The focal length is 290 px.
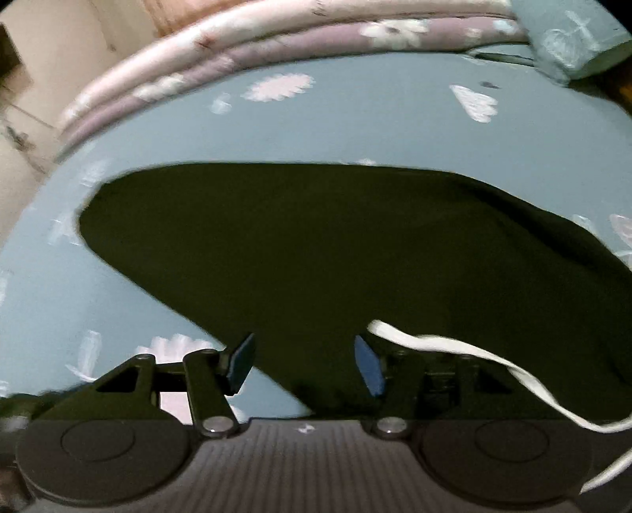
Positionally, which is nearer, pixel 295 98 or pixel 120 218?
pixel 120 218

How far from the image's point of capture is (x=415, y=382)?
7.9 centimetres

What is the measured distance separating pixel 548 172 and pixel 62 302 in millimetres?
737

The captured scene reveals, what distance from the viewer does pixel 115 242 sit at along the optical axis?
1.217 ft

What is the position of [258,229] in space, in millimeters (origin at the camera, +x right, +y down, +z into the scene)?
(-55, -45, 310)

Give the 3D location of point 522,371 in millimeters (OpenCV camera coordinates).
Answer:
(157, 74, 164)

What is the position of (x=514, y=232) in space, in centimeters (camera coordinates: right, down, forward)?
(19.0, -3.6, 22.1)

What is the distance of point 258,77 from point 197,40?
261 mm

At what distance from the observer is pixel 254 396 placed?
223 millimetres

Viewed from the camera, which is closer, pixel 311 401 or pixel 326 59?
pixel 311 401

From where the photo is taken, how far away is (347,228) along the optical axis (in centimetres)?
28.1

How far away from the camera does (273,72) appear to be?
2.019 ft

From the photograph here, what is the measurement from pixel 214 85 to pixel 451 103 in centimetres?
64.2

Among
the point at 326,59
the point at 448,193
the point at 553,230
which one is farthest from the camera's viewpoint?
the point at 326,59

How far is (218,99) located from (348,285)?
606 millimetres

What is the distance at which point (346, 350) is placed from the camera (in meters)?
0.22

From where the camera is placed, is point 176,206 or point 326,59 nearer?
point 176,206

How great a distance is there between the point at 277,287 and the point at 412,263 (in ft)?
0.40

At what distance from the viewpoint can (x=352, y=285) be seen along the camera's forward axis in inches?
9.75

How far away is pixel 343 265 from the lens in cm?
26.0

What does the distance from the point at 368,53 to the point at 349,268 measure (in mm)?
652

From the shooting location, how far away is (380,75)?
1.592 ft

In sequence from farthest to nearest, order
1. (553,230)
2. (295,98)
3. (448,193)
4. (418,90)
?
1. (295,98)
2. (418,90)
3. (448,193)
4. (553,230)
